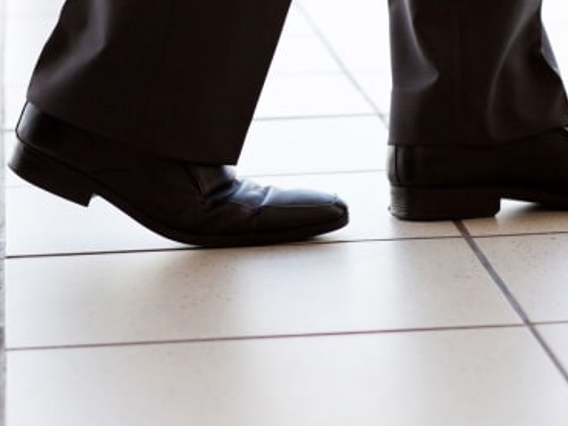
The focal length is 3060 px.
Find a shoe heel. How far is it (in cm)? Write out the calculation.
Location: (443, 204)
Edge pixels: (389, 204), (502, 204)
Span in the image = 502 - 389 = 113 px
Actual span ≈ 9.7 cm
Depth = focal length × actual span / span in the image = 3060 × 9.7 / 113 = 262.7 cm
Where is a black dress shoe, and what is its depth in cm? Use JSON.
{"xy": [540, 176], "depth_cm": 265.0}
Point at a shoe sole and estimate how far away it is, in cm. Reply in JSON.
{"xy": [494, 201], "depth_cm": 264.8}
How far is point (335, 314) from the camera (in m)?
2.42
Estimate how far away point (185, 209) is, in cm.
256.7
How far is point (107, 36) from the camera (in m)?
2.52
